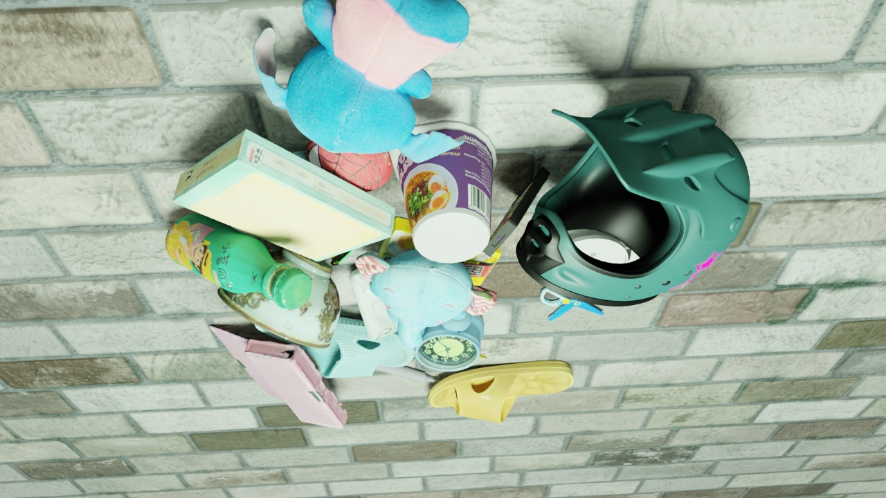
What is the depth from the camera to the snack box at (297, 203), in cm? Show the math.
Edges: (199, 160), (388, 237)
Actual span parallel to the image plane ≈ 22.3 cm
Apparent span = sqrt((388 - 199)^2 + (237 - 160)^2) = 204 px
Focal length ≈ 640 px
Depth = focal length * actual span / apparent span = 640 * 22.3 / 204 = 70.0 cm
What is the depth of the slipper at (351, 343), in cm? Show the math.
Edges: (309, 356), (413, 350)
Actual span parallel to the image plane ≈ 15.9 cm
Apparent span = sqrt((413 - 309)^2 + (356 - 350)^2) = 104 px
Depth = focal length * actual span / apparent span = 640 * 15.9 / 104 = 97.8 cm
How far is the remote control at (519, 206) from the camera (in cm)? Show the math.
Edges: (545, 168), (487, 256)
Actual span parallel to the image plane ≈ 12.1 cm
Apparent span = sqrt((545 - 487)^2 + (256 - 168)^2) = 105 px
Depth = focal length * actual span / apparent span = 640 * 12.1 / 105 = 73.8 cm
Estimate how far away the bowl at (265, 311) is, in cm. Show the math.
Edges: (218, 288), (334, 332)
Actual span parallel to the image plane ≈ 16.0 cm
Apparent span = sqrt((334 - 218)^2 + (332 - 288)^2) = 124 px
Depth = focal length * actual span / apparent span = 640 * 16.0 / 124 = 82.6 cm
